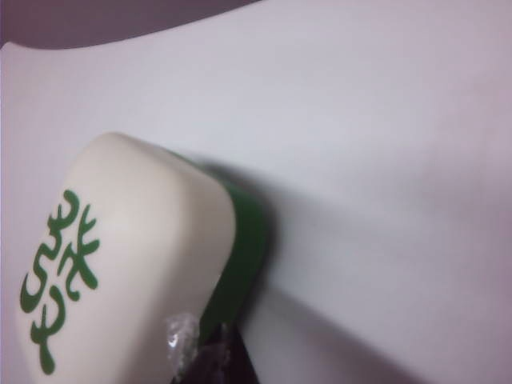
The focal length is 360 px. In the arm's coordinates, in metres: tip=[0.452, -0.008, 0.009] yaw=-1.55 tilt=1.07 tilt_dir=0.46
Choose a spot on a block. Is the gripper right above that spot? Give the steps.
Block: at (121, 273)
Where the gripper would land: (329, 333)
Offset right in the picture: about -0.030 m
Offset up in the picture: about 0.016 m
Picture right, in the arm's axes = (cos(yaw), sin(yaw)) = (cos(-1.55), sin(-1.55)) = (0.021, -1.000)
Picture up, in the arm's axes = (-sin(yaw), cos(yaw)) = (1.000, 0.021)
Move = offset right * picture right + offset up * picture up = -0.030 * (0.021, -1.000) + 0.016 * (1.000, 0.021) = (0.015, 0.030) m
Target = tip + move = (0.452, -0.008) + (0.015, 0.030) = (0.467, 0.022) m
Length of the move = sqrt(0.015^2 + 0.030^2) = 0.034 m
Lined up (within 0.02 m)? 0.034 >= 0.02, so no
